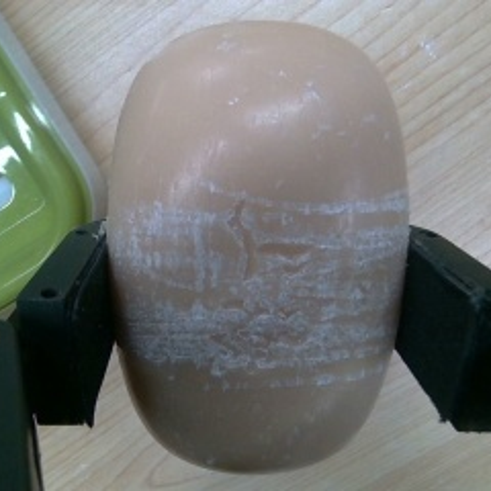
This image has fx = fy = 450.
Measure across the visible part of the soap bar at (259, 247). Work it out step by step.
Actual size ≈ 4.9 cm
Edge pixels: (109, 247), (406, 247)
Size in pixels = 406 - 109 = 297 px
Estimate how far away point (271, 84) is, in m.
0.064
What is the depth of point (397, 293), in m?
0.076
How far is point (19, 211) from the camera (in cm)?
14.1
